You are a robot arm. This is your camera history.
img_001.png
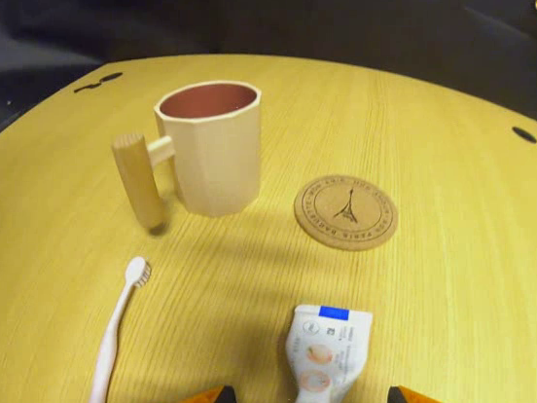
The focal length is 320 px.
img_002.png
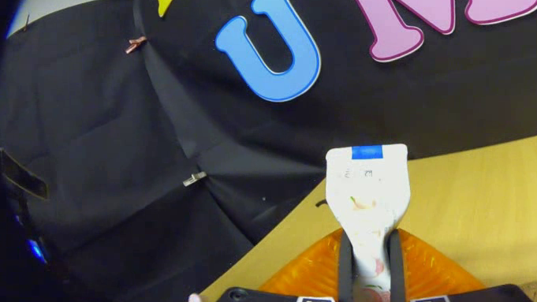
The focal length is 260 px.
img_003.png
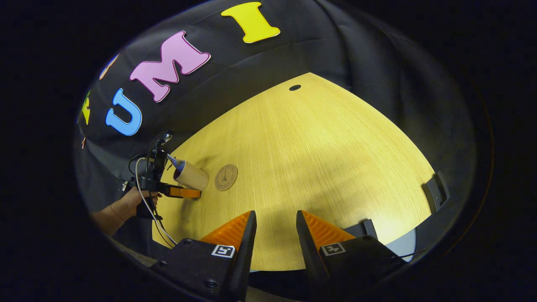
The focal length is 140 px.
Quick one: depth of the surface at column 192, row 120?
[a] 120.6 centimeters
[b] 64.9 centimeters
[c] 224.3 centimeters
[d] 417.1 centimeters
b
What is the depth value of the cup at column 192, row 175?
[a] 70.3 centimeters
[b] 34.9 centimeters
b
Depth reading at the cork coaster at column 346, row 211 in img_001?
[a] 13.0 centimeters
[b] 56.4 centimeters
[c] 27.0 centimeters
c
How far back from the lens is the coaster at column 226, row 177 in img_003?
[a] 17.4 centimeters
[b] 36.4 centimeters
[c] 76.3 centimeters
b
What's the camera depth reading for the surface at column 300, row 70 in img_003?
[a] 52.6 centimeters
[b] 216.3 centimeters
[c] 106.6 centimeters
a
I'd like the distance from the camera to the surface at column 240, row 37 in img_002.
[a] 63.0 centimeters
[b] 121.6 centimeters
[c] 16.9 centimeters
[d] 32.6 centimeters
a
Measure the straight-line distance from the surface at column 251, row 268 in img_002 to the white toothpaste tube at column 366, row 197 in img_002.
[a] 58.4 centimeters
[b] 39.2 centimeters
a
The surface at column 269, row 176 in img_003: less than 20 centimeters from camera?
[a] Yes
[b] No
b
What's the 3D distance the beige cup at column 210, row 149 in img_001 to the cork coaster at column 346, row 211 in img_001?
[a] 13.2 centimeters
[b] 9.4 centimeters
a
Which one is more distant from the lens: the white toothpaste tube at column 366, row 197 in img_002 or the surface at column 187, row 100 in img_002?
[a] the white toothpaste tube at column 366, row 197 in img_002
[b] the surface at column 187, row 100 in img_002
b
